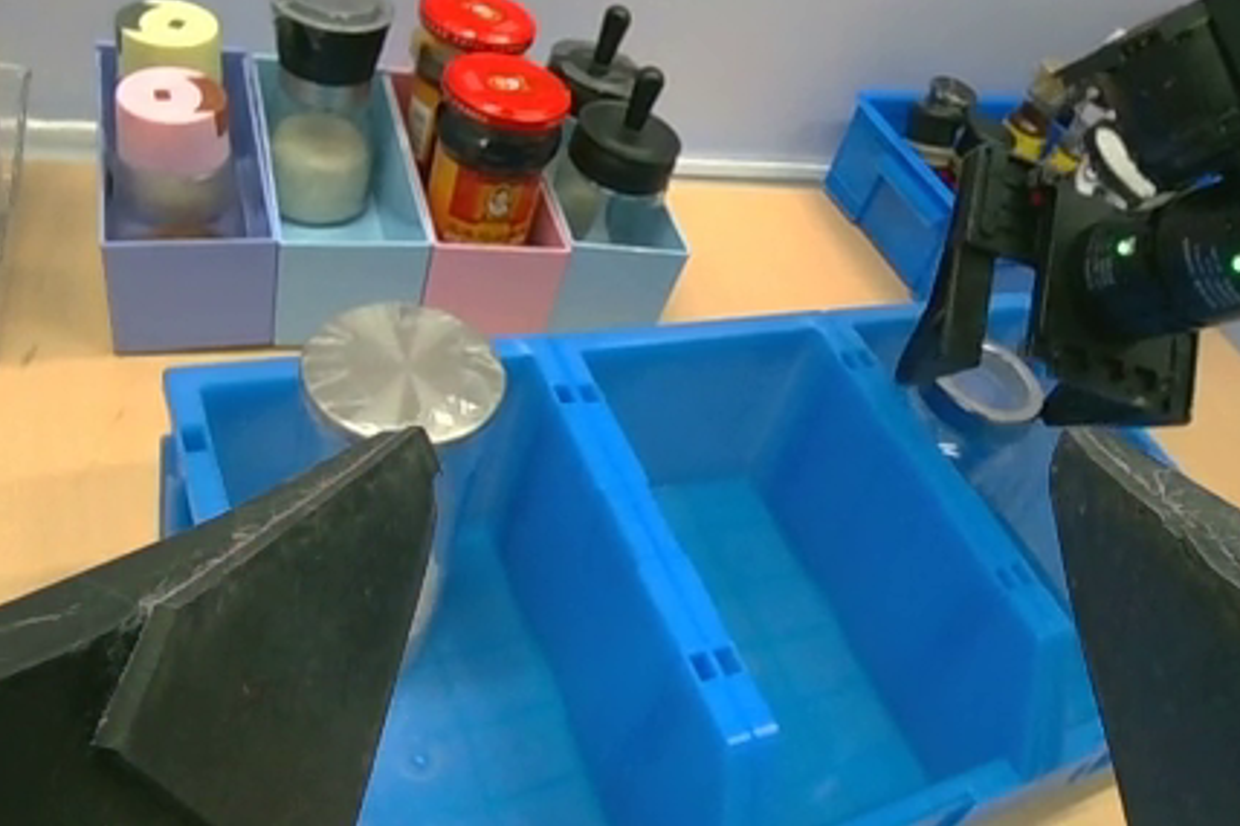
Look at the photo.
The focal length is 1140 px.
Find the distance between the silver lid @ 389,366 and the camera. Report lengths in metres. 0.388
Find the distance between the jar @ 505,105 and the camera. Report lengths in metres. 0.567
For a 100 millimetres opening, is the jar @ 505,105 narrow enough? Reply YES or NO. YES
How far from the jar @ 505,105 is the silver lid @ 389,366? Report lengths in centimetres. 21.8
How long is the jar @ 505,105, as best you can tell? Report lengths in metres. 0.099
